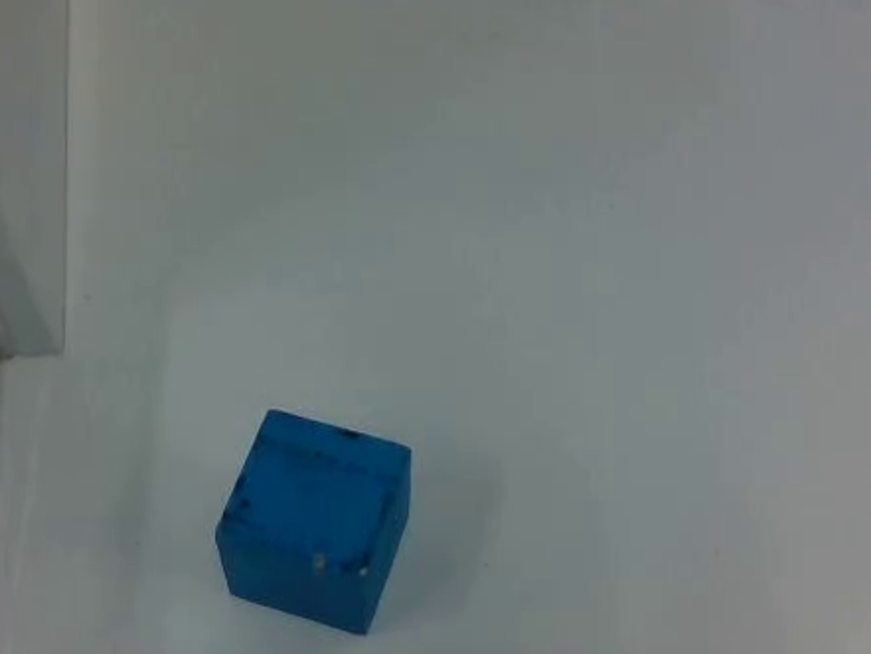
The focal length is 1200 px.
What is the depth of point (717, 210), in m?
0.499
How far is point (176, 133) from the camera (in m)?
0.529
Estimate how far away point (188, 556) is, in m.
0.425
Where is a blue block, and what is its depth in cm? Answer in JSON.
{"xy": [316, 522], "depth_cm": 37.3}
